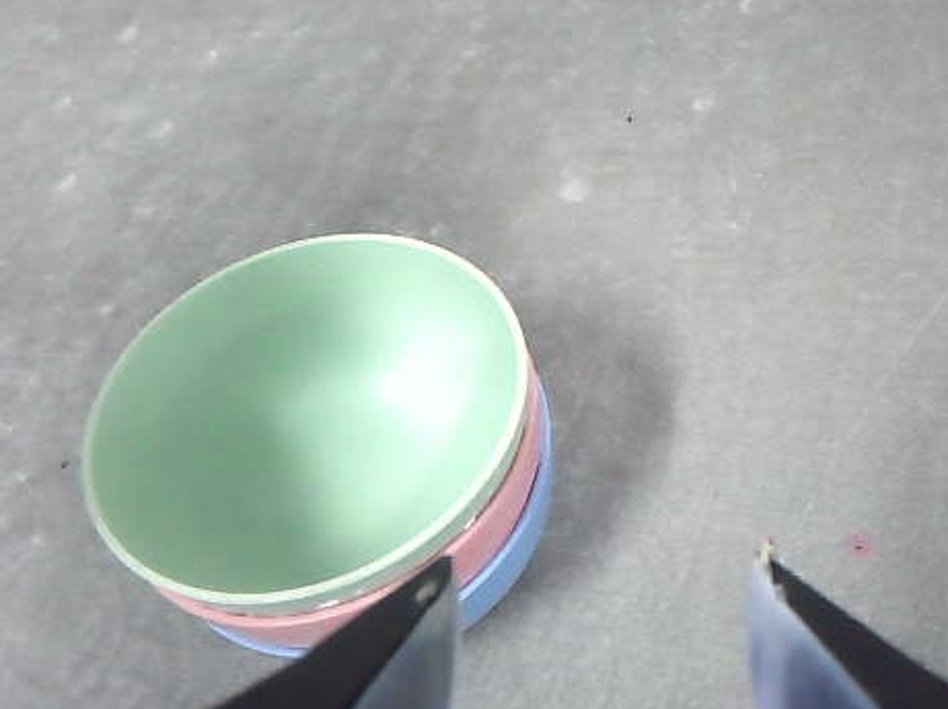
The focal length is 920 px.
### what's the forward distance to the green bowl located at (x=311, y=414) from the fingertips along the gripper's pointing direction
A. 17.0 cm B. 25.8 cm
B. 25.8 cm

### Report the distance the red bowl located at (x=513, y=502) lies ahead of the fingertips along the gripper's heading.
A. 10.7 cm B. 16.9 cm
B. 16.9 cm

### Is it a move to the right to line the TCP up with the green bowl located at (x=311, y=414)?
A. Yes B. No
B. No

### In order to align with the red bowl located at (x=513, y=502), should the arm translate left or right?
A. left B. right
A. left

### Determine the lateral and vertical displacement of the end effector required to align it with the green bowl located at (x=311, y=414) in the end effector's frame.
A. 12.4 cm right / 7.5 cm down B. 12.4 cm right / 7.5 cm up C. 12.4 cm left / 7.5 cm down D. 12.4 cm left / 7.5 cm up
C. 12.4 cm left / 7.5 cm down

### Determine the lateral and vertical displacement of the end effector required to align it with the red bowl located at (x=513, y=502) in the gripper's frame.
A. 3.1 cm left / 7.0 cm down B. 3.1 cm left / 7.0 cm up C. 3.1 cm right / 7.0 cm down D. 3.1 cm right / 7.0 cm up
A. 3.1 cm left / 7.0 cm down

